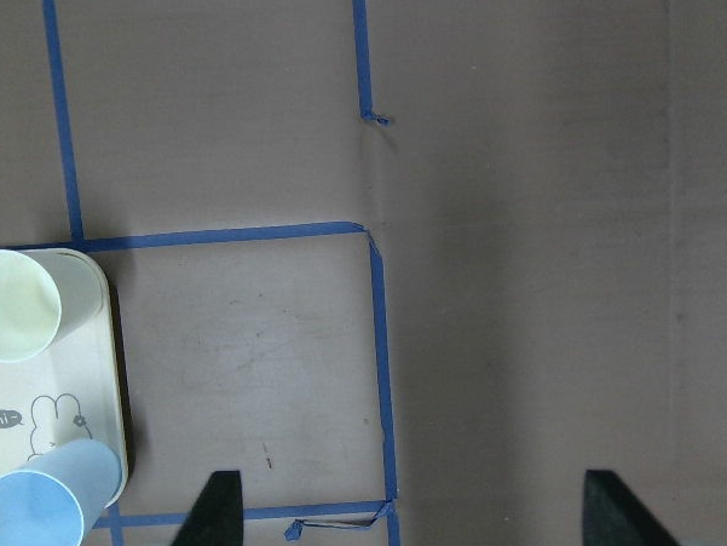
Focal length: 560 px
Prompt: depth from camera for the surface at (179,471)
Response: ~47.9 cm

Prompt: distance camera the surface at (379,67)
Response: ~43.8 cm

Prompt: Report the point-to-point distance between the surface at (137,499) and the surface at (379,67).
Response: ~41.3 cm

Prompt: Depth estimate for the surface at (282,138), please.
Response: ~44.6 cm

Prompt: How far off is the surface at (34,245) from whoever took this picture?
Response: ~46.3 cm

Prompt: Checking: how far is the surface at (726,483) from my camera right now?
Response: ~46.8 cm

